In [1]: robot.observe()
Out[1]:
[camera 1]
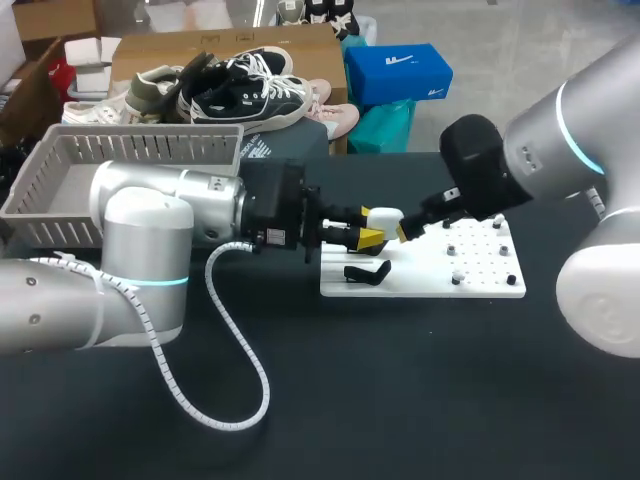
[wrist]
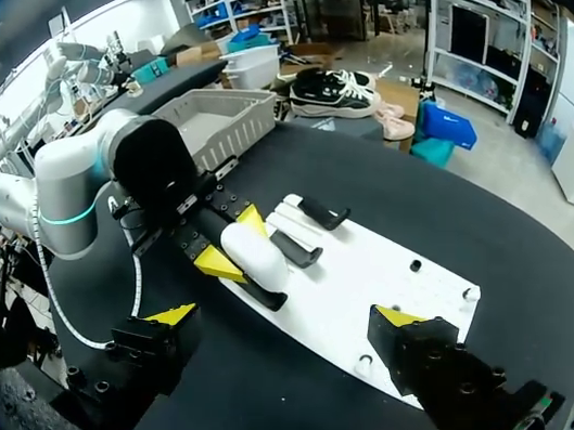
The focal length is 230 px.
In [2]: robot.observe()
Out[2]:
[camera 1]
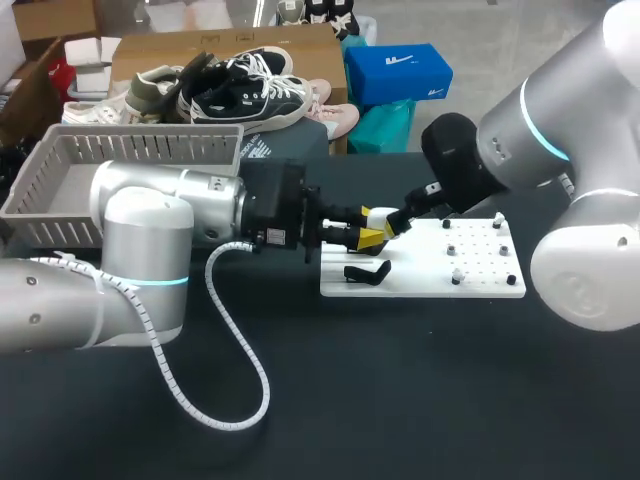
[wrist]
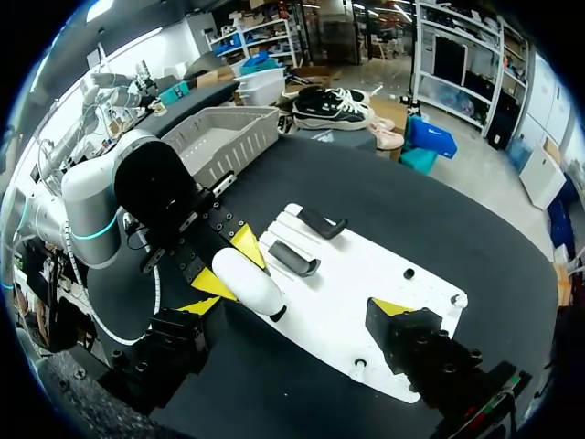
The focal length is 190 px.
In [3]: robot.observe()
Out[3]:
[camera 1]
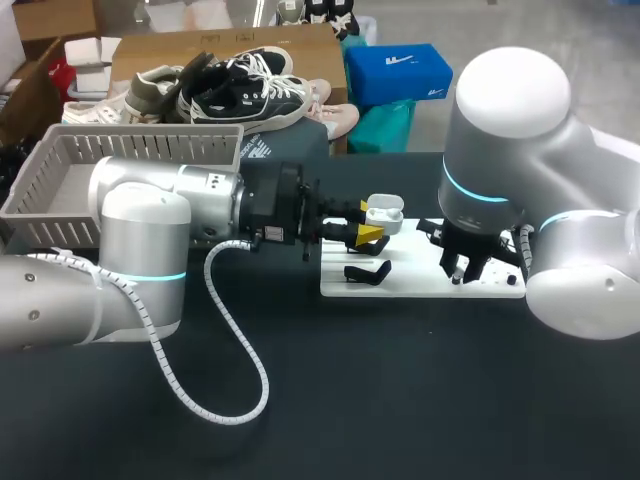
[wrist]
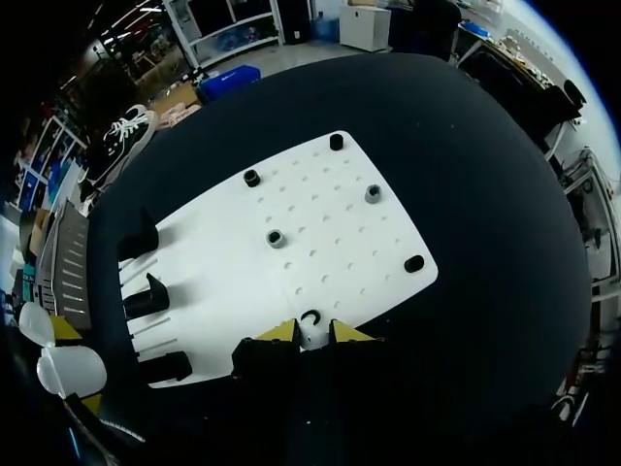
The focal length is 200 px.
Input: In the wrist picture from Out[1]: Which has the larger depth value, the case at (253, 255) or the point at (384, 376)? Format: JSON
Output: {"result": "point at (384, 376)"}
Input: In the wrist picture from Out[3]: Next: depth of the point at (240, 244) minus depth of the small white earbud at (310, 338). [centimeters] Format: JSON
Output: {"result_cm": 2.3}
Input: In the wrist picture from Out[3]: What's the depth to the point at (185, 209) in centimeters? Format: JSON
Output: {"result_cm": 16.8}
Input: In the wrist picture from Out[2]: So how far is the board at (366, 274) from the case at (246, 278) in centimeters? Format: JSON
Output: {"result_cm": 16.6}
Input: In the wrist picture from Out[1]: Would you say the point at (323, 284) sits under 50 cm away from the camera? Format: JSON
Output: {"result": true}
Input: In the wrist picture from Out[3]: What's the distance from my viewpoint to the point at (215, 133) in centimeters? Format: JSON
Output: {"result_cm": 20.5}
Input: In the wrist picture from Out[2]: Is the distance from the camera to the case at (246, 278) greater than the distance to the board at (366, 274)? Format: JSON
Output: {"result": false}
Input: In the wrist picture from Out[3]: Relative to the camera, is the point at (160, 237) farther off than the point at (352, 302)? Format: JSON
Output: {"result": true}
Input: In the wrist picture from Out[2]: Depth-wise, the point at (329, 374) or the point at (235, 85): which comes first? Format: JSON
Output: {"result": "point at (329, 374)"}
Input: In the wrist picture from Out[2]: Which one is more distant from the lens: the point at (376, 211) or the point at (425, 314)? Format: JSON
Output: {"result": "point at (376, 211)"}
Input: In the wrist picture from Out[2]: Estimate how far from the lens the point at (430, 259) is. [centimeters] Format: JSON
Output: {"result_cm": 21.9}
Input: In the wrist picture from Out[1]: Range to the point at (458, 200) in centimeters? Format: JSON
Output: {"result_cm": 28.7}
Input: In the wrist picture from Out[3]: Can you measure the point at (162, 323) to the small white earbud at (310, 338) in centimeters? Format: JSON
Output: {"result_cm": 13.8}
